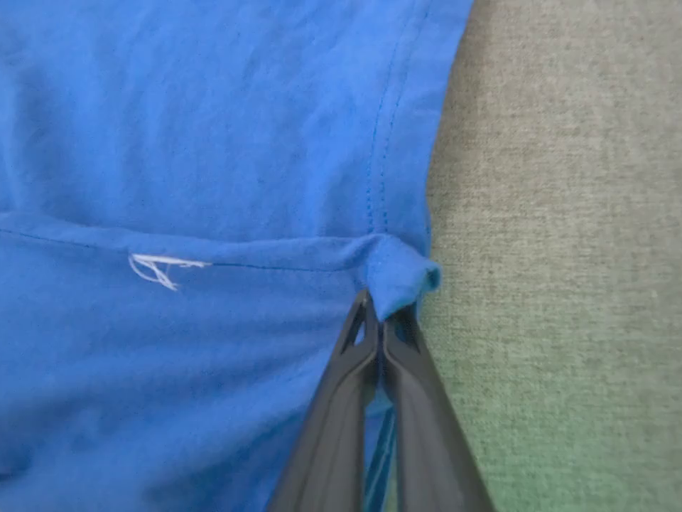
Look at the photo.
distance camera to the point at (111, 65)	14.7 centimetres.
depth at the point at (501, 393)	9.3 centimetres.
distance camera to the point at (596, 99)	10.7 centimetres.
